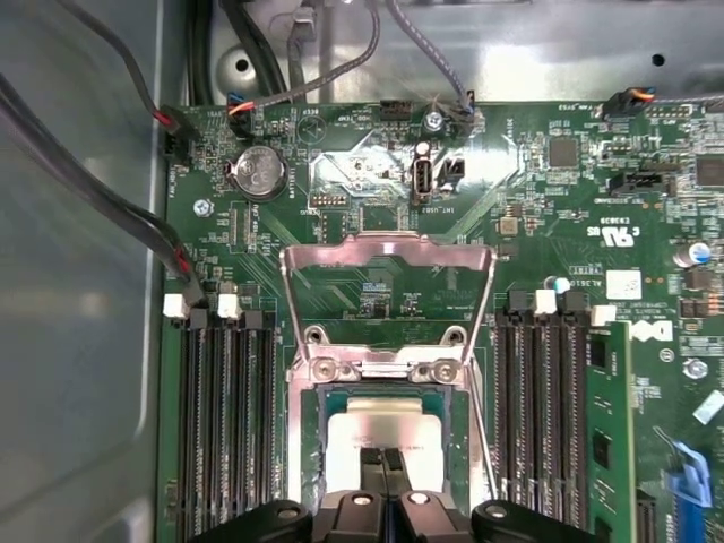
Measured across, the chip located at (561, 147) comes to 0.011 m.
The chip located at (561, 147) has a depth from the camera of 0.180 m.
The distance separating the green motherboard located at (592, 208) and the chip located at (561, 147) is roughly 0.028 m.
